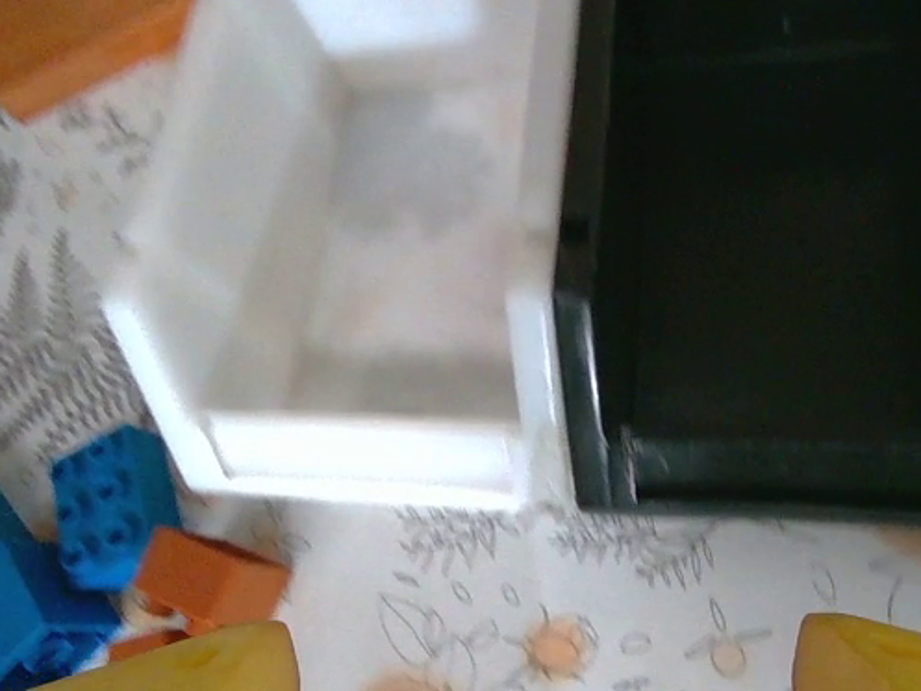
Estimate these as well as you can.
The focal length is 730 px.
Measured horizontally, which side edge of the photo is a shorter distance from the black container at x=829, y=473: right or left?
right
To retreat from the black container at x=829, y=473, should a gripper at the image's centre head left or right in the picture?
left
